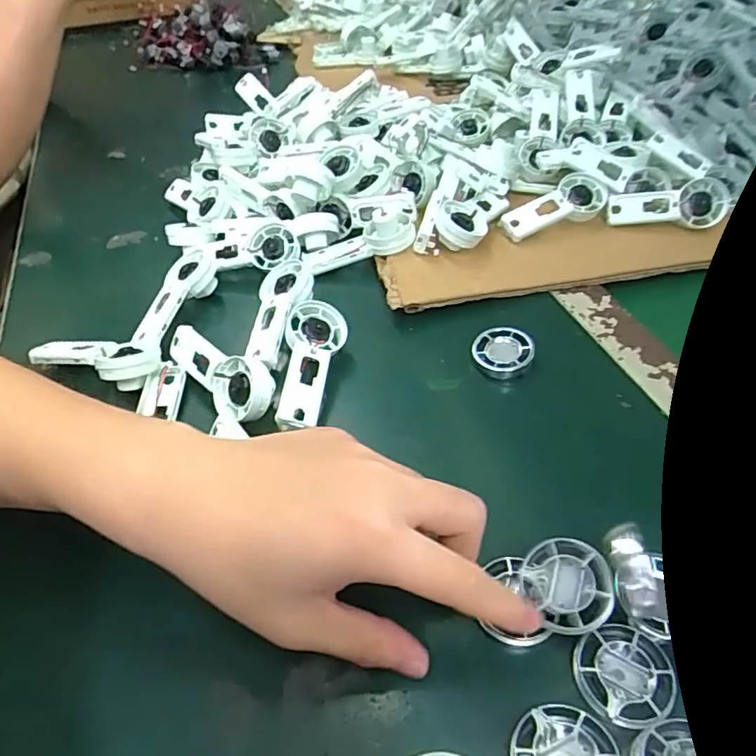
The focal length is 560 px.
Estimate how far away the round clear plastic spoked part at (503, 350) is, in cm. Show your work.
Opposite edges: (470, 353), (535, 353)
Actual span ≈ 4.3 cm
Span in the image = 535 − 470 = 65 px
Depth = focal length × actual span ÷ span in the image = 560 × 4.3 ÷ 65 = 37.0 cm
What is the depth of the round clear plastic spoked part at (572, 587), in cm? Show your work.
Opposite edges: (566, 537), (566, 635)
Actual span ≈ 4.3 cm
Span in the image = 635 − 537 = 98 px
Depth = focal length × actual span ÷ span in the image = 560 × 4.3 ÷ 98 = 24.6 cm
